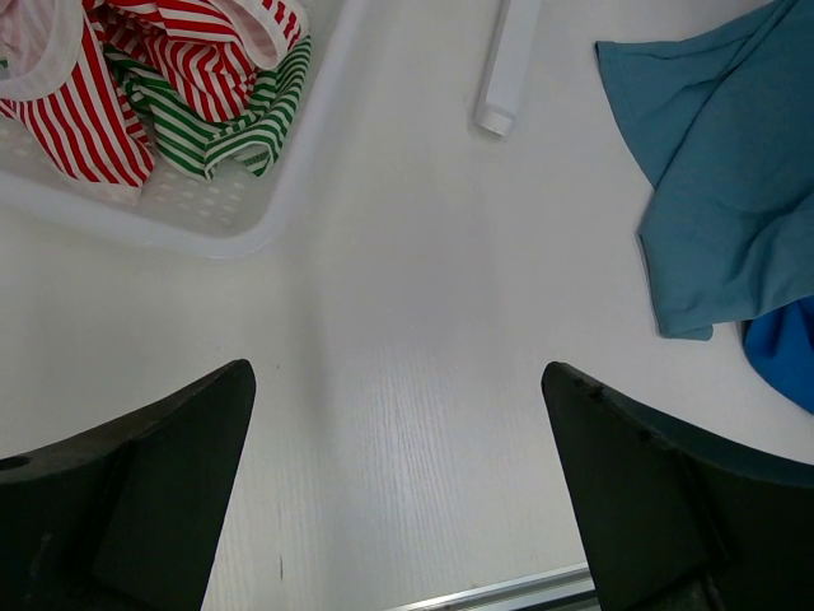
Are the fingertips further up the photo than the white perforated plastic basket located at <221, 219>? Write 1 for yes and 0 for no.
0
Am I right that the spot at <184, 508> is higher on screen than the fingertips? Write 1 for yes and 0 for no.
0
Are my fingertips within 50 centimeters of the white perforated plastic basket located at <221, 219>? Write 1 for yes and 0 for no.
1
